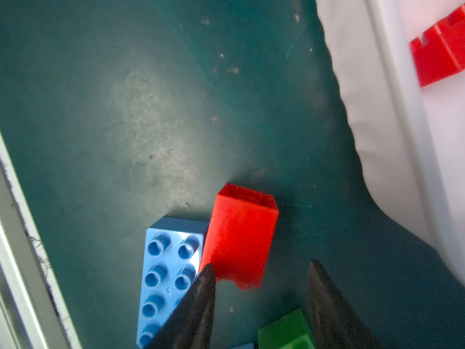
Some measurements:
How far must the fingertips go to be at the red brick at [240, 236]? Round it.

2 cm

